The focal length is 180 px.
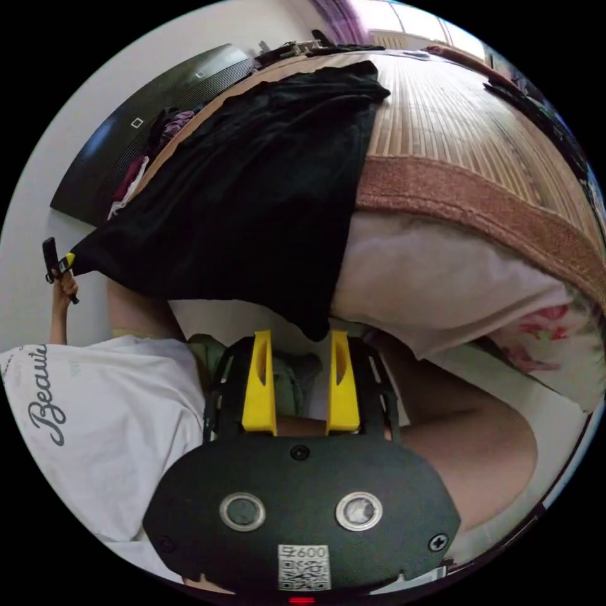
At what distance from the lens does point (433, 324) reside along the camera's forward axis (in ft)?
0.43

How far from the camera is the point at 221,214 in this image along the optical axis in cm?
17.6

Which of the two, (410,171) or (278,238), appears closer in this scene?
(410,171)

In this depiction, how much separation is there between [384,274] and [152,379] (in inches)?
13.77

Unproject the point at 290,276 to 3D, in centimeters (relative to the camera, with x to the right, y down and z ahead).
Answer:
(-1.4, -3.3, 17.3)

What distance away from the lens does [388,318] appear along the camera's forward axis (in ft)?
0.52

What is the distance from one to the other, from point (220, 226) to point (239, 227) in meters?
0.03

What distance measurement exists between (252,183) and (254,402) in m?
0.19

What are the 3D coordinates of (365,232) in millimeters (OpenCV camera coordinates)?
(47, -59, 124)

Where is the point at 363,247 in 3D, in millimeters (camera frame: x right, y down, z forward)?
(46, -49, 130)

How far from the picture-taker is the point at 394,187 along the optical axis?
100 mm

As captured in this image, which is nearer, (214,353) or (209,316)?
(214,353)

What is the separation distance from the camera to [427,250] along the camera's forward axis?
10.0cm

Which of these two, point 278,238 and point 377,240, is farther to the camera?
point 278,238

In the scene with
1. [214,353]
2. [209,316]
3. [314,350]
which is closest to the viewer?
[214,353]

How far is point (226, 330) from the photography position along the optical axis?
891 millimetres

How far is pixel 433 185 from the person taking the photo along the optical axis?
0.09m

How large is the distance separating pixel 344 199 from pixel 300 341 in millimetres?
673

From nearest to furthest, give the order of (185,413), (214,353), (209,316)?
(185,413) < (214,353) < (209,316)

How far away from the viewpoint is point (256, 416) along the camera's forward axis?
6.0cm

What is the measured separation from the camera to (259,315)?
2.765ft

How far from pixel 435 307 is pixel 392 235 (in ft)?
0.21

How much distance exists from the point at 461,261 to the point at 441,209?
0.04m
